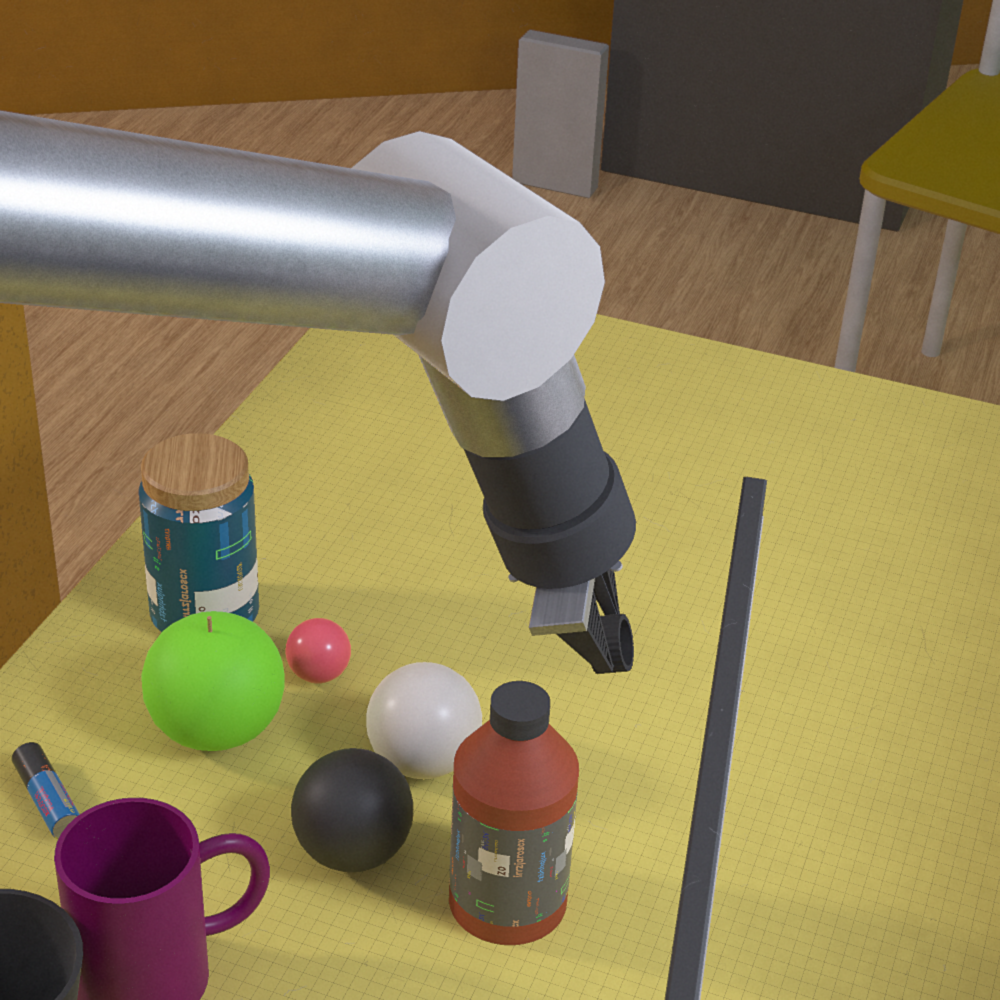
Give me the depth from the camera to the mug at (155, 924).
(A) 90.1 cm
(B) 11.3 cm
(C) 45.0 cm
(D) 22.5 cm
(A)
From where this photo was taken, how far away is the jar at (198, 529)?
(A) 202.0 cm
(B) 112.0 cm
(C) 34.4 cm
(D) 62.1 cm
(B)
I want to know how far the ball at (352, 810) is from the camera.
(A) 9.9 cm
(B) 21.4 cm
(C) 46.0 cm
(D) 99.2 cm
(D)
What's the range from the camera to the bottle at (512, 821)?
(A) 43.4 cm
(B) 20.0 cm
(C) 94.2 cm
(C)
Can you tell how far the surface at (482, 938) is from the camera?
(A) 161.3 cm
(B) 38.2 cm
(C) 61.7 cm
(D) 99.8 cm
(D)
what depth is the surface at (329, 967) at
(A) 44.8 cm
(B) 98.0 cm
(B)
